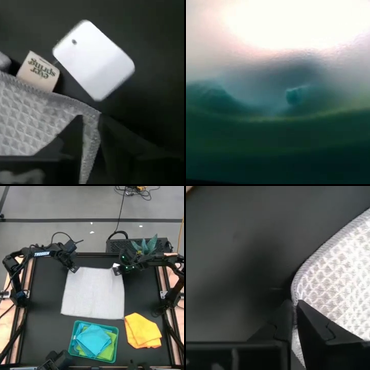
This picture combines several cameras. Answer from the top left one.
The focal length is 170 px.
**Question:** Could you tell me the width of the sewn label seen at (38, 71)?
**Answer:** Approximately 1.8 centimeters.

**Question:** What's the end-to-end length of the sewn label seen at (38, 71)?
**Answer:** 2.6 centimeters.

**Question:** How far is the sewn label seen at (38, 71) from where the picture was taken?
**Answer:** I'd say 11.1 centimeters.

